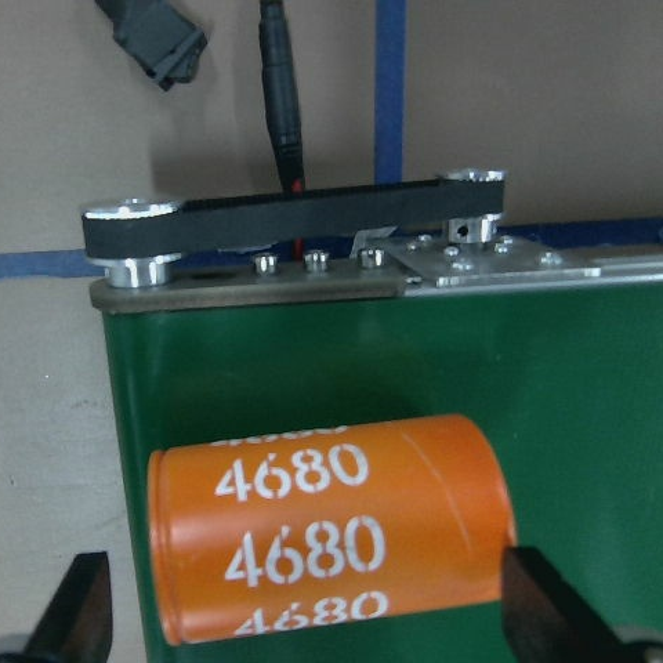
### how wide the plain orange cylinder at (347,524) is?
roughly 4.4cm

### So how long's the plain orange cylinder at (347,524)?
Around 8.1cm, longest side.

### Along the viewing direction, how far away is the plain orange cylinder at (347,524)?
Estimated at 14.1cm.

